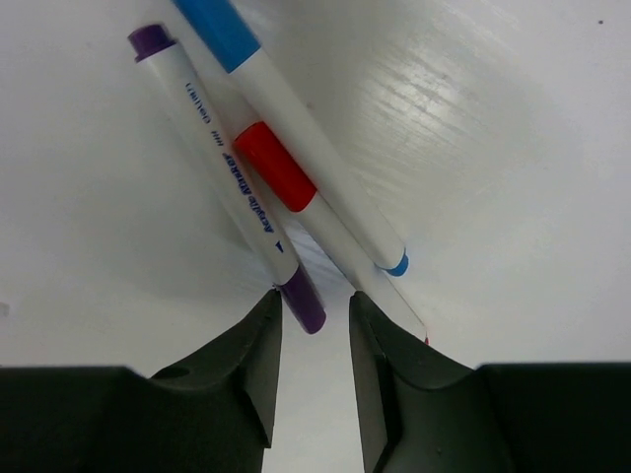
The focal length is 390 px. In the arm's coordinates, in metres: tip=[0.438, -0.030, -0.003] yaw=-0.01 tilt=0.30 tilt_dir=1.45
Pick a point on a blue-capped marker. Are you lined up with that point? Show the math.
Blue-capped marker: at (215, 20)
Spot straight below the gripper: (315, 288)
Error right in the image: about -0.025 m
Error up in the image: about 0.093 m
Image right, in the arm's axes = (cos(yaw), sin(yaw)) = (cos(-0.01), sin(-0.01)) = (1.000, -0.010)
Image up, in the arm's axes = (-sin(yaw), cos(yaw)) = (0.010, 1.000)
Move = error right * image right + error up * image up = -0.025 * (1.000, -0.010) + 0.093 * (0.010, 1.000) = (-0.024, 0.093) m
New position = tip + move = (0.438, -0.030) + (-0.024, 0.093) = (0.414, 0.063) m
Length of the move = sqrt((-0.024)^2 + 0.093^2) = 0.096 m
Lined up (within 0.02 m)? 0.096 >= 0.02, so no
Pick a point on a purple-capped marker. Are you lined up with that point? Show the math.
Purple-capped marker: at (163, 59)
Spot straight below the gripper: (315, 288)
Error right in the image: about -0.042 m
Error up in the image: about 0.083 m
Image right, in the arm's axes = (cos(yaw), sin(yaw)) = (cos(-0.01), sin(-0.01)) = (1.000, -0.010)
Image up, in the arm's axes = (-sin(yaw), cos(yaw)) = (0.010, 1.000)
Move = error right * image right + error up * image up = -0.042 * (1.000, -0.010) + 0.083 * (0.010, 1.000) = (-0.041, 0.083) m
New position = tip + move = (0.438, -0.030) + (-0.041, 0.083) = (0.397, 0.053) m
Length of the move = sqrt((-0.041)^2 + 0.083^2) = 0.093 m
Lined up (within 0.02 m)? 0.093 >= 0.02, so no
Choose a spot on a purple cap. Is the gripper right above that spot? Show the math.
Purple cap: at (150, 39)
Spot straight below the gripper: (315, 288)
Error right in the image: about -0.045 m
Error up in the image: about 0.088 m
Image right, in the arm's axes = (cos(yaw), sin(yaw)) = (cos(-0.01), sin(-0.01)) = (1.000, -0.010)
Image up, in the arm's axes = (-sin(yaw), cos(yaw)) = (0.010, 1.000)
Move = error right * image right + error up * image up = -0.045 * (1.000, -0.010) + 0.088 * (0.010, 1.000) = (-0.044, 0.088) m
New position = tip + move = (0.438, -0.030) + (-0.044, 0.088) = (0.394, 0.058) m
Length of the move = sqrt((-0.044)^2 + 0.088^2) = 0.098 m
Lined up (within 0.02 m)? 0.098 >= 0.02, so no
